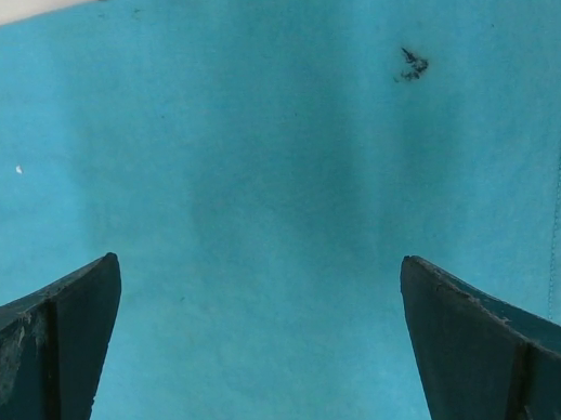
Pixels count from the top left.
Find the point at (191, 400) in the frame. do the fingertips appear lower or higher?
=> Higher.
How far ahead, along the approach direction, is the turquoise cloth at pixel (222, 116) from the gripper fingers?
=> 6.6cm.
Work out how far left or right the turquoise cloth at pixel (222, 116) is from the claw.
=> 1.6cm left.
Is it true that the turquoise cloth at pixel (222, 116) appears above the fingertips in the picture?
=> Yes.
